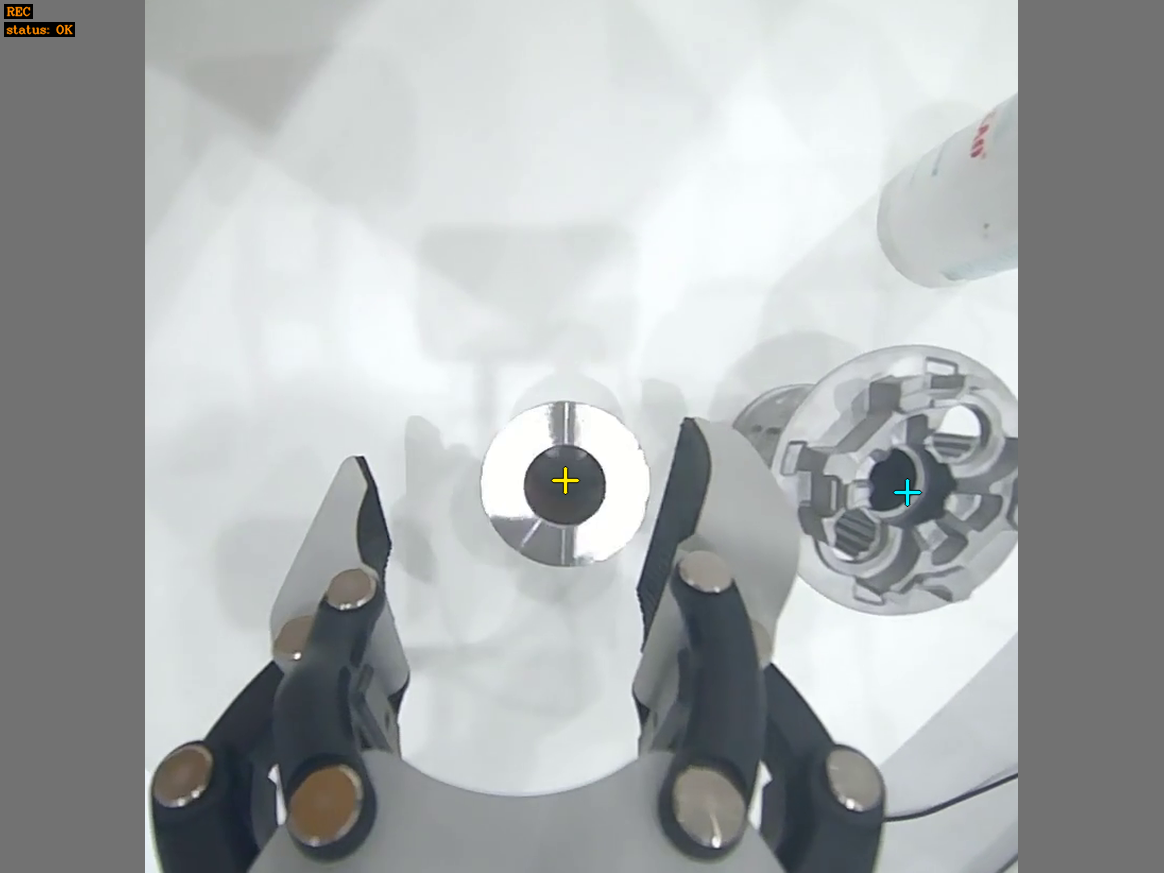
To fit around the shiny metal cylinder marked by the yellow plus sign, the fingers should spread 3.9 centimetres.
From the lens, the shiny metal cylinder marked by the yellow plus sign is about 12.1 centimetres away.
